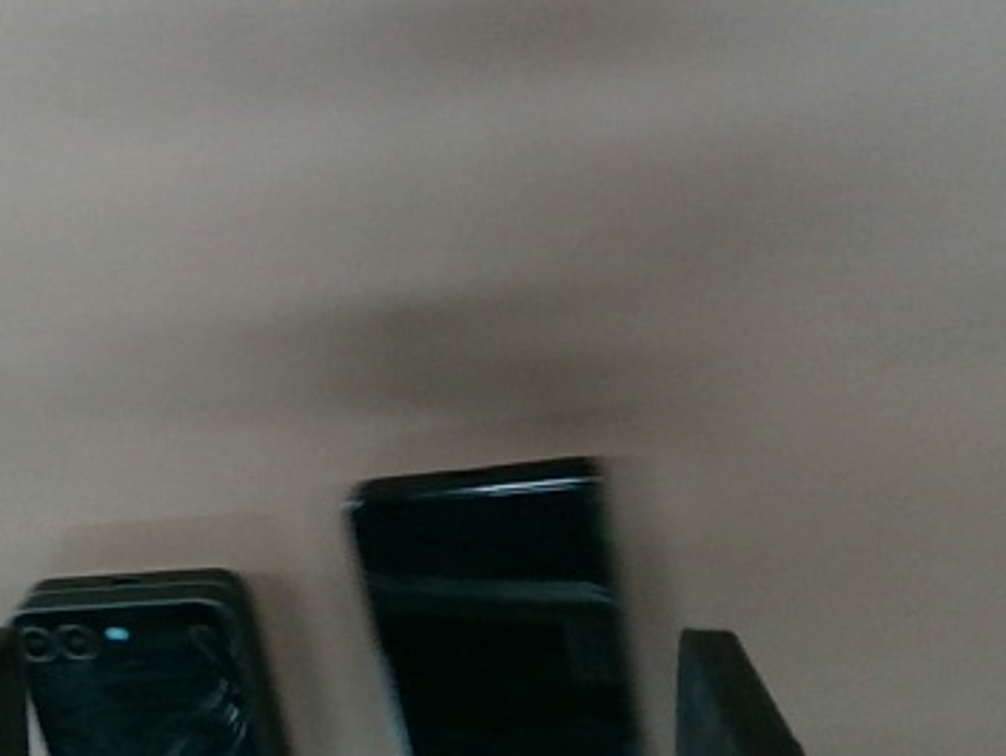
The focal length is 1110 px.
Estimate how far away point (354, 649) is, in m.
0.328
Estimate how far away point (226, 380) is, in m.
0.303
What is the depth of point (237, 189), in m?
0.285
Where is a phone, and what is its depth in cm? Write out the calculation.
Pixel: (485, 566)
Endpoints: (399, 713), (626, 676)
Span in pixels = √((626 - 399)² + (713 - 676)²) = 230 px
Actual span ≈ 6.6 cm
Depth = focal length · actual span / span in pixels = 1110 · 6.6 / 230 = 31.9 cm
